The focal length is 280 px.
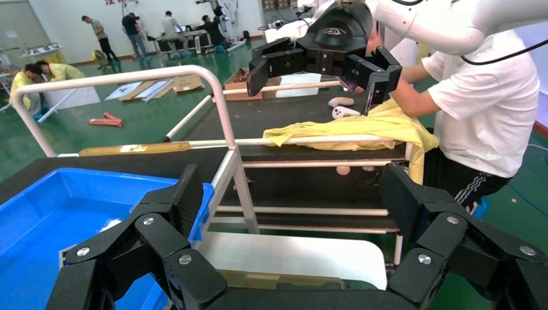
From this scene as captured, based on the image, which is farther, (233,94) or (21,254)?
(233,94)

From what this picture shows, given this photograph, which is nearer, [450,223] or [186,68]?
[450,223]

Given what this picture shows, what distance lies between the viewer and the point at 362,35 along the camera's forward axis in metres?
0.305

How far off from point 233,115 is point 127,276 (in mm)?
1513

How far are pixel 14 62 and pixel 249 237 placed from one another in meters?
7.416

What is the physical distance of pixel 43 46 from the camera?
6073 mm

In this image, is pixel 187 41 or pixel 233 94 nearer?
pixel 233 94

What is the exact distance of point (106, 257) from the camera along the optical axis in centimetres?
9.4

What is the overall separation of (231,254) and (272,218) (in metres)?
0.637

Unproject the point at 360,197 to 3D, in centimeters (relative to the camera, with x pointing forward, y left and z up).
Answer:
(141.0, -42.9, -19.5)

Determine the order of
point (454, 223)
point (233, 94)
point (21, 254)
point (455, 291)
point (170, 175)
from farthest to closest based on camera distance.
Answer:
1. point (233, 94)
2. point (455, 291)
3. point (170, 175)
4. point (21, 254)
5. point (454, 223)

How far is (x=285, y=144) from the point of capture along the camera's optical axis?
113.2cm

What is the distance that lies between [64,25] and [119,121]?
414.4 cm

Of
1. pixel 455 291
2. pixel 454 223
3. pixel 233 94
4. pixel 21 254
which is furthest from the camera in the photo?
pixel 233 94

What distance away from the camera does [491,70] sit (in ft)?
2.660

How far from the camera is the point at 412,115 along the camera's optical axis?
3.414 feet

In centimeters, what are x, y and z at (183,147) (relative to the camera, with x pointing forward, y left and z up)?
(82.1, 26.5, 3.2)

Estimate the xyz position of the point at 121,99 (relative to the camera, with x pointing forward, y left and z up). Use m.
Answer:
(4.157, 2.272, 0.883)

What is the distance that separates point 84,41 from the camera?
6098mm

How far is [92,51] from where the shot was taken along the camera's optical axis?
6.226m

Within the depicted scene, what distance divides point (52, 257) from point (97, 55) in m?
7.060

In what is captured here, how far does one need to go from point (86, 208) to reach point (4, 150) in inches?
155.32

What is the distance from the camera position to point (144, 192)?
569 millimetres
